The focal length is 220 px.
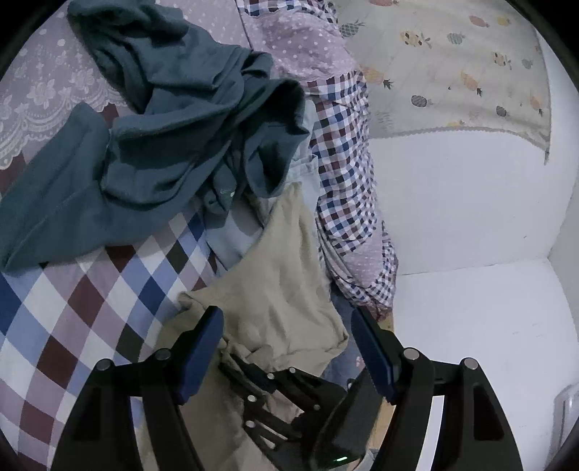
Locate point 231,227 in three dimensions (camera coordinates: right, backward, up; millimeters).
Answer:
(-60, -242, 26)

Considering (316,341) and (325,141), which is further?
(325,141)

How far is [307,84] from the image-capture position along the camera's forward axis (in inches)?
17.58

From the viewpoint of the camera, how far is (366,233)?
856 mm

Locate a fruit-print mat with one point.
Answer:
[452,62]

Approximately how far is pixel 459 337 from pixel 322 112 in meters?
1.546

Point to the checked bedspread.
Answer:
[72,308]

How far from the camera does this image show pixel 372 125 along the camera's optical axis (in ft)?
2.982

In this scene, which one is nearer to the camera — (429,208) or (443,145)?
(443,145)

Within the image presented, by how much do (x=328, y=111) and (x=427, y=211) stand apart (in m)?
1.015

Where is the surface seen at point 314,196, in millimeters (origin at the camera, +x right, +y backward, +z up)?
(57, -422, 106)

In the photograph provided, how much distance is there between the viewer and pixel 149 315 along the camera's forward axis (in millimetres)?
155

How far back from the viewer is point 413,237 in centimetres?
132.3

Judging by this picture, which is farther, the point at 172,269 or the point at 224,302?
the point at 224,302

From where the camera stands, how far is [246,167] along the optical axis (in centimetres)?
17.6

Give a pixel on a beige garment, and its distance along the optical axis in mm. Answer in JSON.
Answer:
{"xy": [279, 275], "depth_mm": 286}

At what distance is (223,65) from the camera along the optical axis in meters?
0.129

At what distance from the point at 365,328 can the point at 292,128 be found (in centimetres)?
16.2

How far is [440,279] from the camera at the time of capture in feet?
4.706

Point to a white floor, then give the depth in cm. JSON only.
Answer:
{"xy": [470, 308], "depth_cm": 117.7}

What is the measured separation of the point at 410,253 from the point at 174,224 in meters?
1.583
